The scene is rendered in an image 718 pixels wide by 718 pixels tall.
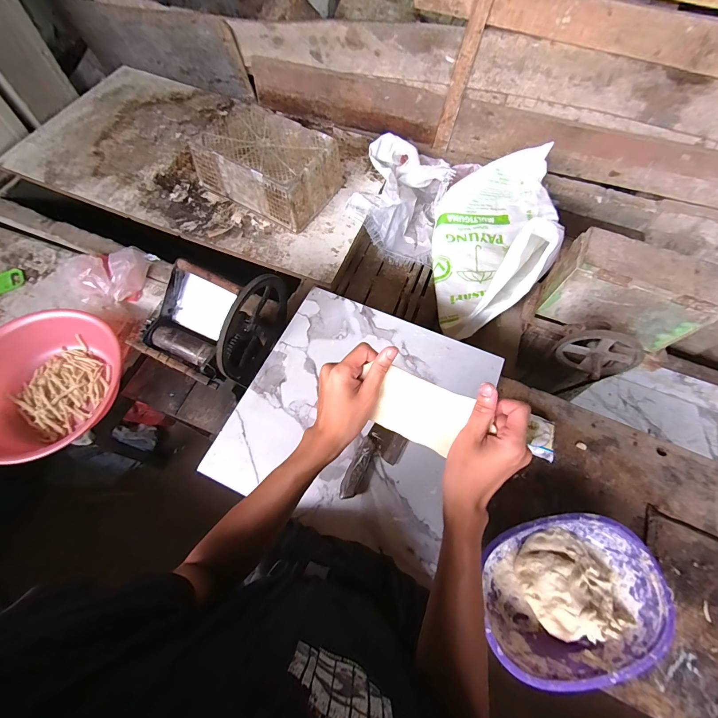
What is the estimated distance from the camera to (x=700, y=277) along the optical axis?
0.817 m

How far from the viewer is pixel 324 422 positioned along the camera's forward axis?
391 mm

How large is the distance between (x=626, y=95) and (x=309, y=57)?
1.164 metres

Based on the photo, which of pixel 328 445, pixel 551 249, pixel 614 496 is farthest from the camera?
pixel 551 249

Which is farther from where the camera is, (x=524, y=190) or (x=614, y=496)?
(x=524, y=190)

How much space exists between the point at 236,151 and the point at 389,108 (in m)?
0.678

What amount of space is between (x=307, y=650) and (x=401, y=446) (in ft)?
1.399

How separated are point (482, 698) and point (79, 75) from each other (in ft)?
8.580

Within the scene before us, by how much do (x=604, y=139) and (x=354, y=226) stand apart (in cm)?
100.5

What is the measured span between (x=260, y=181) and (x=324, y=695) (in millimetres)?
1252

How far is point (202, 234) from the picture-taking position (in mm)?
1213

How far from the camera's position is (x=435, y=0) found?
1094 millimetres

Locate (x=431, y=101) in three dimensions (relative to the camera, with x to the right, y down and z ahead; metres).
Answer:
(0.287, -1.015, 1.336)

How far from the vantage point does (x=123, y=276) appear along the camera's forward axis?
110.3cm

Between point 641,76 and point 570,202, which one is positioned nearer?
point 641,76

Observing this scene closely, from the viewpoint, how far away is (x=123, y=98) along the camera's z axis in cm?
149.4

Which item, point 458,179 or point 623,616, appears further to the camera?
point 458,179

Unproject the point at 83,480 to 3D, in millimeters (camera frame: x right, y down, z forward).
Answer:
(-1101, 485, 1356)

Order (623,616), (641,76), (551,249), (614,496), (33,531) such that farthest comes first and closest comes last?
(33,531) > (641,76) > (551,249) > (614,496) > (623,616)

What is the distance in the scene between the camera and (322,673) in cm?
27.0

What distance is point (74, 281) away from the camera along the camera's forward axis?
109.1 centimetres

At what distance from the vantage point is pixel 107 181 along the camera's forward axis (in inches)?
51.05

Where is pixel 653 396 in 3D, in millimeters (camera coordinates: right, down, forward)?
(1419, 178, 1629)
